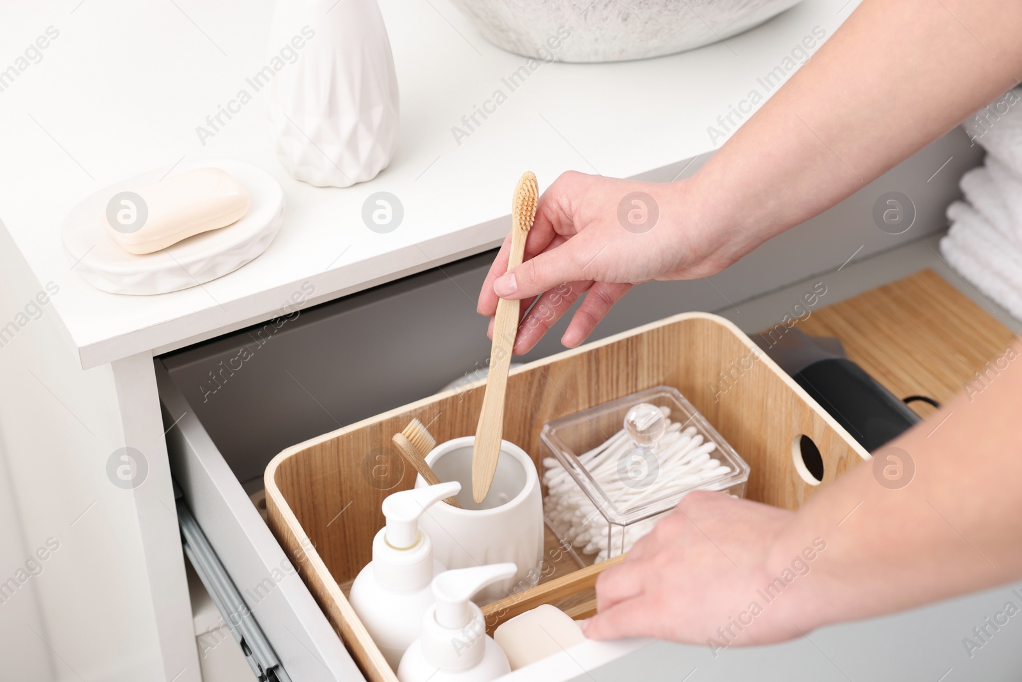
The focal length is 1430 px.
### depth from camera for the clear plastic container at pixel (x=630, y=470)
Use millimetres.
About 861 millimetres.

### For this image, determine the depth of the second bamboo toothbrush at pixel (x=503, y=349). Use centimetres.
About 77.6 centimetres.

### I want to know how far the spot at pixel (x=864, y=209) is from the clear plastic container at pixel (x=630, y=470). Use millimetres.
About 434 millimetres.

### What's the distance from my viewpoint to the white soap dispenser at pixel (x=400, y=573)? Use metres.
About 0.710 metres.

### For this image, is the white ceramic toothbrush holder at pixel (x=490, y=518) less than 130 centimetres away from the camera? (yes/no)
Yes.

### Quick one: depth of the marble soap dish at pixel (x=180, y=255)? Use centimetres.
About 72.2 centimetres.

